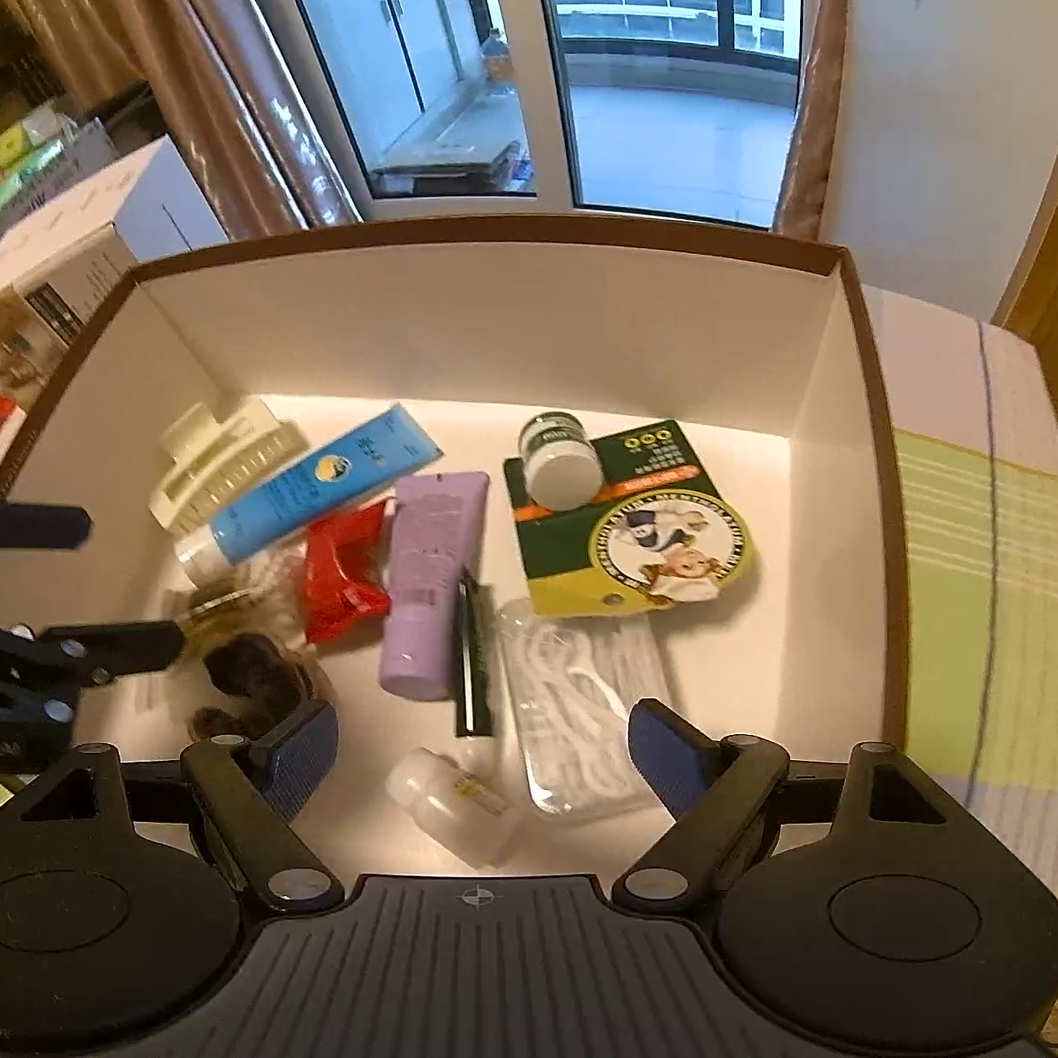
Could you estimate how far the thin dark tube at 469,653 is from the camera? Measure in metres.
Approximately 0.236 metres.

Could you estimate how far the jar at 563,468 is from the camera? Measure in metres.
Approximately 0.242 metres.

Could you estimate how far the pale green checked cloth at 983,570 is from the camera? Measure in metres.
Approximately 0.214 metres.

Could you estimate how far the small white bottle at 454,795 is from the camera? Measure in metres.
Approximately 0.210 metres.

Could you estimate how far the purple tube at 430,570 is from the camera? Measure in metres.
Approximately 0.253 metres.

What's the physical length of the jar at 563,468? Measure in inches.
Approximately 1.7 inches.

